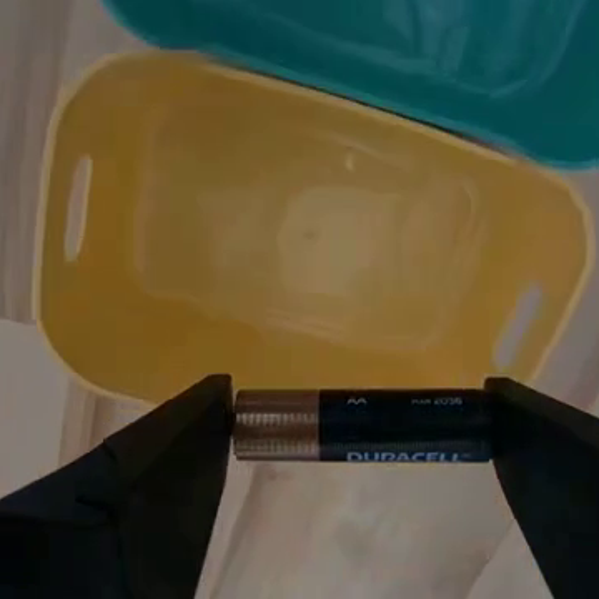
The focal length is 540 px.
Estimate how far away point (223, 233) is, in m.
0.206
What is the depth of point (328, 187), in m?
0.199
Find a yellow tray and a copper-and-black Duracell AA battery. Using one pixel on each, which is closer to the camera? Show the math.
Yellow tray: at (293, 243), depth: about 20.8 cm
Copper-and-black Duracell AA battery: at (330, 425), depth: about 10.0 cm
Compare the depths: 10.0 < 20.8
Answer: copper-and-black Duracell AA battery
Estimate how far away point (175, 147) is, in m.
0.190
